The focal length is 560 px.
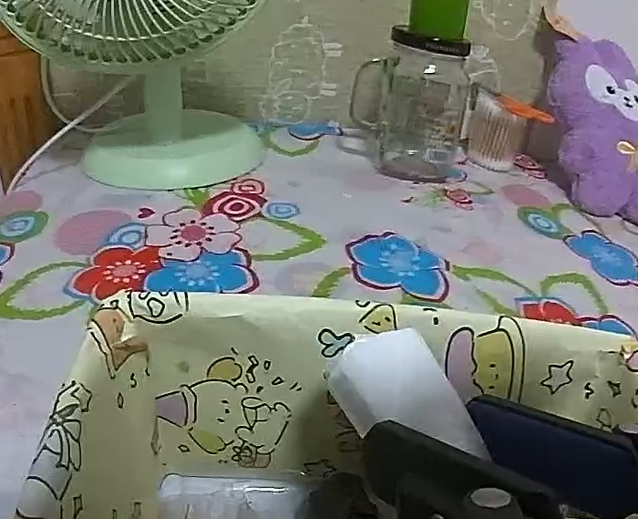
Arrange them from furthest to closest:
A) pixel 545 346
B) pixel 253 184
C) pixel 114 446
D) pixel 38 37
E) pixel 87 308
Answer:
pixel 253 184
pixel 38 37
pixel 87 308
pixel 545 346
pixel 114 446

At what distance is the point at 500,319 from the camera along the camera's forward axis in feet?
0.600

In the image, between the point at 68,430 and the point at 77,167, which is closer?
the point at 68,430

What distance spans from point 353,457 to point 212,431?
0.054m

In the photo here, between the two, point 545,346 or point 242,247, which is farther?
point 242,247

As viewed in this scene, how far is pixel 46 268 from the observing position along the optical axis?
351 millimetres

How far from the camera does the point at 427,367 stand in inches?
5.77

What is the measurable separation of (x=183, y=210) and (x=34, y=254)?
121mm

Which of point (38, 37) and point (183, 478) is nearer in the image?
point (183, 478)

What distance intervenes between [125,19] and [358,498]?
337 mm

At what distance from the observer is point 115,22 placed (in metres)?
0.349

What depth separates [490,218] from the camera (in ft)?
1.591

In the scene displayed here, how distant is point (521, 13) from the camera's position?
58.1cm

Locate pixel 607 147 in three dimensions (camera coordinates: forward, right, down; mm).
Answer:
(529, 301, -133)

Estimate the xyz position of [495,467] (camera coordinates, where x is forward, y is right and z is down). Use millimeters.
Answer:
(93, 33, 35)

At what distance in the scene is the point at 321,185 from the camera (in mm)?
491

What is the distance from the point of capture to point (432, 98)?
1.598ft

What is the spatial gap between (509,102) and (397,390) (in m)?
0.494

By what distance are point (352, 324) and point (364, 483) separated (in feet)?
0.191

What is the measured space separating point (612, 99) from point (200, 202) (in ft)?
1.453

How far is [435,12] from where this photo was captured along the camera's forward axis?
1.499ft

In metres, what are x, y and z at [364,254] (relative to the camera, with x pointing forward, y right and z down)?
(0.399, 0.032, -0.004)

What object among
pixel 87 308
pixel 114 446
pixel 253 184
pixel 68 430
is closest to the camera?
pixel 68 430
